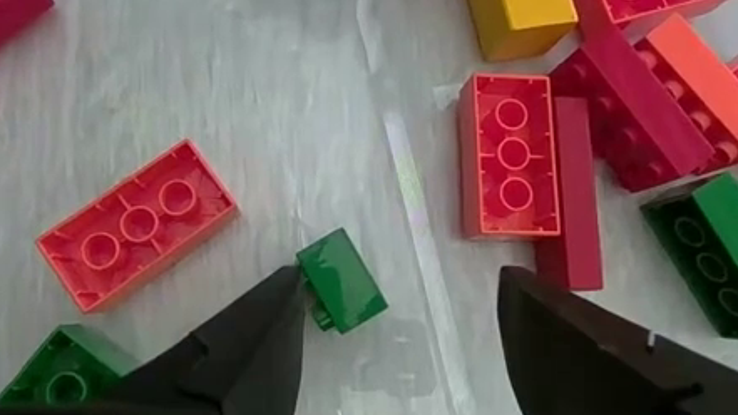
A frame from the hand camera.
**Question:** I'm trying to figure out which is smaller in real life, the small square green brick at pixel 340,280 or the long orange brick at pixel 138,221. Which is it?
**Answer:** the small square green brick

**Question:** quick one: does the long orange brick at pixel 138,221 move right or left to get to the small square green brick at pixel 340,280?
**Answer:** right

